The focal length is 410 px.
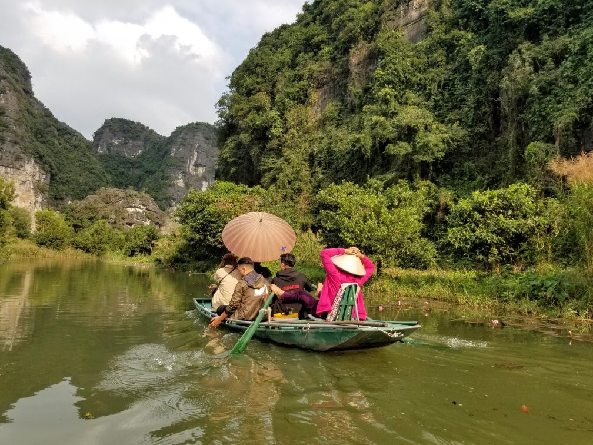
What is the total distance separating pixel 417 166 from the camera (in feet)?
60.5

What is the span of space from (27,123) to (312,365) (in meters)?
75.7

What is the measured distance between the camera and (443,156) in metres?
18.4

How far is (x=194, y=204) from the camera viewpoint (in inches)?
870

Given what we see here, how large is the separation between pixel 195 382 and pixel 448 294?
7.60 m

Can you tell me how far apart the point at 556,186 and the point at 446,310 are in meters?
7.09

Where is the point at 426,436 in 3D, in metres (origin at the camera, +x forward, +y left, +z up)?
(2.89, -0.91, -1.50)

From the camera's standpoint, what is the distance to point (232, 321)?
6.36 meters

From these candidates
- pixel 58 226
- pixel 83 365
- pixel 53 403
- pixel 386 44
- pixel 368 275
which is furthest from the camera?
pixel 58 226

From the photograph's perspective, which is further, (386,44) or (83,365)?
(386,44)

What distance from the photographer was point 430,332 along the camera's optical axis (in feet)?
21.5

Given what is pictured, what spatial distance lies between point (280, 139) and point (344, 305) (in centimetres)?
2347

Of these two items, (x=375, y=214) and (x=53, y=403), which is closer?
(x=53, y=403)

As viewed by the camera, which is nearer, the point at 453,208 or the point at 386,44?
the point at 453,208

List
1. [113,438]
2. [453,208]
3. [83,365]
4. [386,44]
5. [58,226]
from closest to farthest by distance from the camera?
[113,438] < [83,365] < [453,208] < [386,44] < [58,226]

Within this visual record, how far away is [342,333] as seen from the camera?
485cm

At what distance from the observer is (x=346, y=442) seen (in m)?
2.78

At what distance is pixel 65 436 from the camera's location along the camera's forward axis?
9.43ft

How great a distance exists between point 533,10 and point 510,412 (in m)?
17.3

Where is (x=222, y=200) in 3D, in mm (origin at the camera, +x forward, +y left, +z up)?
(21469, 3844, 1149)

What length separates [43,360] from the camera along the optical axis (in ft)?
15.8

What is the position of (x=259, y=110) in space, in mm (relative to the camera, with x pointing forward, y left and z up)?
(30062, 2724, 8128)

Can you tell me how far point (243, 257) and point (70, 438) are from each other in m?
3.45
